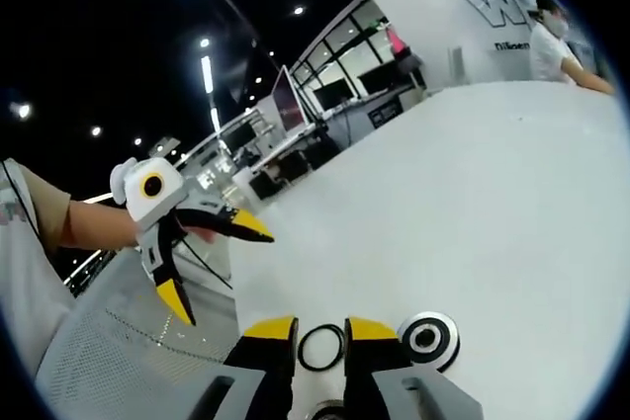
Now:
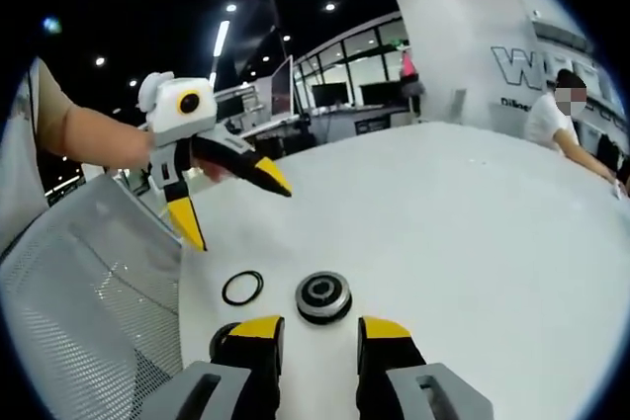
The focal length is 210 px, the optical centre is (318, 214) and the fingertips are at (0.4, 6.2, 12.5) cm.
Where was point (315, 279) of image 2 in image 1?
[416, 326]
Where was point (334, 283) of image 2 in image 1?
[440, 328]
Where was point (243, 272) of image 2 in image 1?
[317, 327]
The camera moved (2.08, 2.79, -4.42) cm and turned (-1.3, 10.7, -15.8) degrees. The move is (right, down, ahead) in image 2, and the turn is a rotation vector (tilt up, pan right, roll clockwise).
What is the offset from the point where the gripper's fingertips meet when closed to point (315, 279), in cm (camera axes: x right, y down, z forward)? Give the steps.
Same point in image 1: (416, 326)
Lens distortion: too large to triangulate
Depth by eye ≈ 16.2 cm
Right of the camera ≈ -0.2 cm
Down from the camera ≈ 5.2 cm
From the fingertips = (right, down, depth) - fingertips = (-0.2, 5.2, 16.2) - (0.4, 6.2, 12.5) = (-0.6, -1.0, 3.7) cm
Would closing now pinch that exact spot? no
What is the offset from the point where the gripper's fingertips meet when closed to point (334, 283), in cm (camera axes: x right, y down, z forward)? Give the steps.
Same point in image 1: (440, 328)
Lens distortion: too large to triangulate
Depth by eye ≈ 15.5 cm
Right of the camera ≈ 1.3 cm
Down from the camera ≈ 5.3 cm
From the fingertips = (right, down, depth) - fingertips = (1.3, 5.3, 15.5) - (0.4, 6.2, 12.5) = (0.9, -0.9, 3.0) cm
Would closing now pinch that exact spot? no
